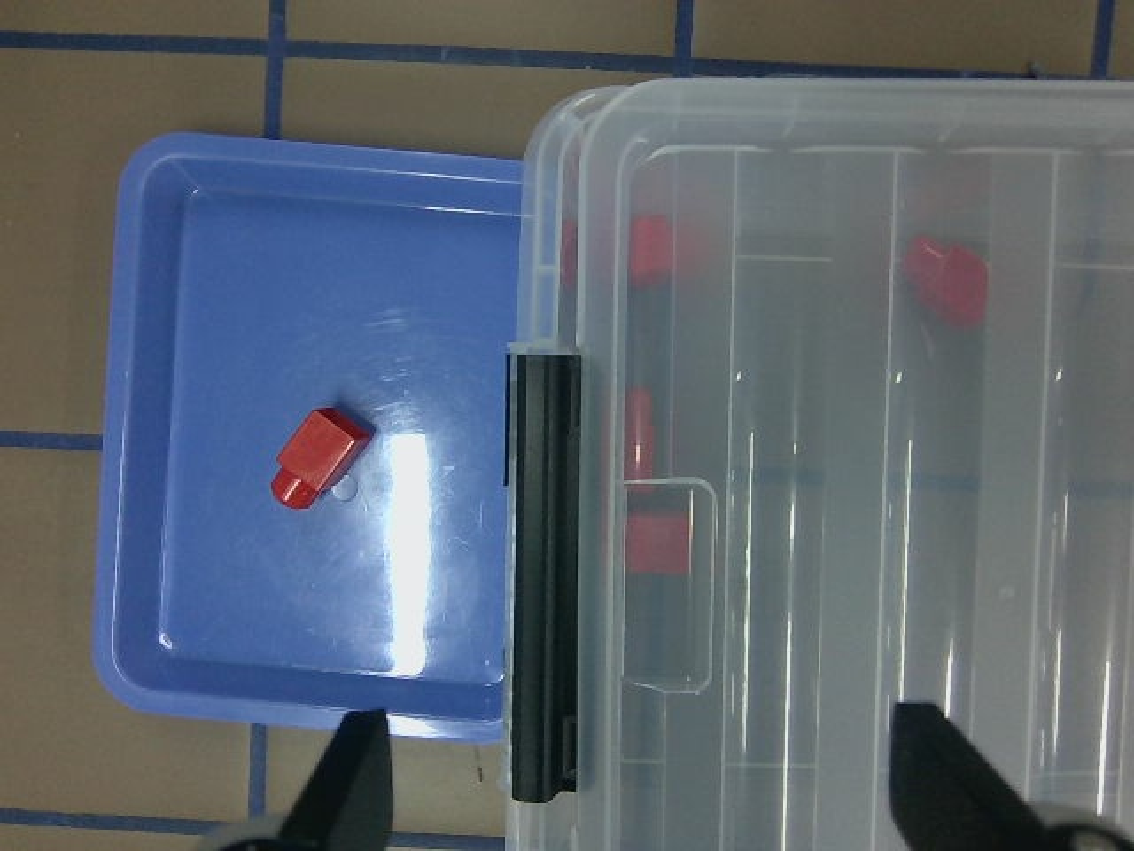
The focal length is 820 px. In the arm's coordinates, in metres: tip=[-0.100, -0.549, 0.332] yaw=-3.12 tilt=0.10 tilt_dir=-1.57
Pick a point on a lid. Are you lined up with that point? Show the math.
Lid: at (296, 279)
Spot straight below the gripper: (606, 570)
Error right in the picture ≈ -0.173 m
Error up in the picture ≈ 0.143 m
Picture right, in the arm's axes = (cos(yaw), sin(yaw)) = (cos(-3.12), sin(-3.12)) = (-1.000, -0.022)
Picture up, in the arm's axes = (-sin(yaw), cos(yaw)) = (0.022, -1.000)
Move = error right · picture right + error up · picture up = -0.173 · (-1.000, -0.022) + 0.143 · (0.022, -1.000) = (0.176, -0.139) m
Target = tip + move = (-0.100, -0.549) + (0.176, -0.139) = (0.076, -0.688) m
Distance to move = √(0.176² + (-0.139)²) = 0.224 m
Lined up (within 0.02 m)? 0.224 ≥ 0.02, so no
